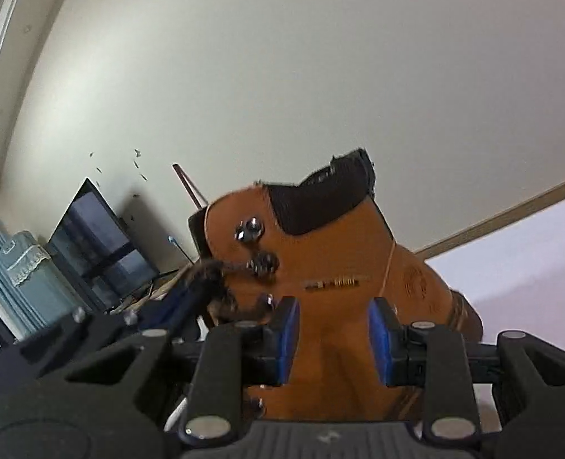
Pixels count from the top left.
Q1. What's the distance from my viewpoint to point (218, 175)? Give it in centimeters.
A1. Roughly 215.9 centimeters

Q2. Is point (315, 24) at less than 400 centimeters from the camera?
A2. Yes

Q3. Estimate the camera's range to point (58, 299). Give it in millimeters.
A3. Roughly 3341 millimeters

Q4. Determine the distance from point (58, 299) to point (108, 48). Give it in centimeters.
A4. Roughly 230.8 centimeters

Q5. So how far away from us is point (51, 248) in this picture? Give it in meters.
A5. Roughly 3.230 meters

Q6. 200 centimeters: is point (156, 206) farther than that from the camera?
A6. Yes

